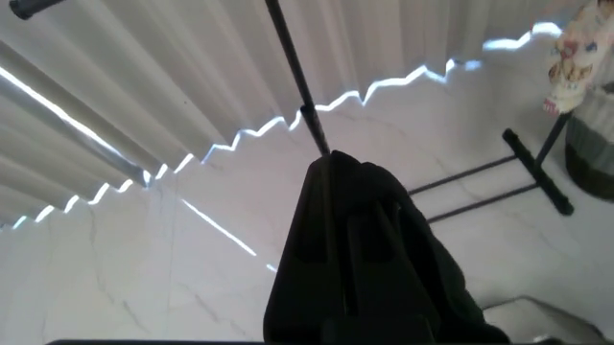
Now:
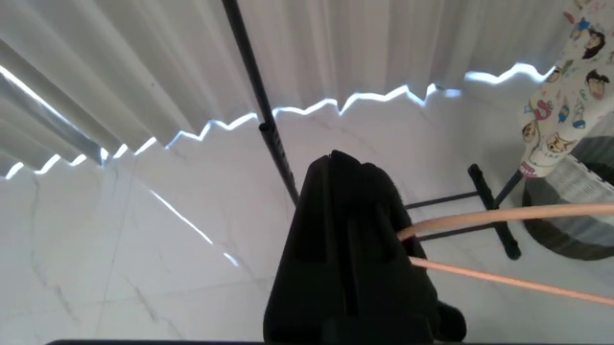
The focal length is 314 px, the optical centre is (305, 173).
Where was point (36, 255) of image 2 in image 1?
[101, 276]
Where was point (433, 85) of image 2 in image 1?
[451, 61]
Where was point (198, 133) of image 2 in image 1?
[230, 144]
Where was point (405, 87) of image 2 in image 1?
[423, 67]
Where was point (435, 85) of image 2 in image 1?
[453, 60]
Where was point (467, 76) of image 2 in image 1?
[486, 45]
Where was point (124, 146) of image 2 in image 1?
[164, 166]
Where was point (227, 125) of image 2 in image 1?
[256, 131]
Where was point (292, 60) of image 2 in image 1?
[310, 59]
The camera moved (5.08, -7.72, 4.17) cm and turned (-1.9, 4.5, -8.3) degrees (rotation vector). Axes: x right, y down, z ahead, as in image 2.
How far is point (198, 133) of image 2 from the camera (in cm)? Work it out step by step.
Same point in image 1: (230, 144)
Lens distortion: small
Without the rotation = (230, 144) rotated by (1.9, -4.5, 8.3) degrees = (209, 120)
Shift in y = 120 - 133 = -13 px
Pixels from centre = 120 - 173 = -53 px
Depth = (focal length × move down - pixels from centre × move ahead) / shift = (314 × (-7.72) - (-53) × 4.17) / (-13) = (-2424.08 - (-221.01)) / (-13) = -2203.07 / (-13) = 169.5 cm
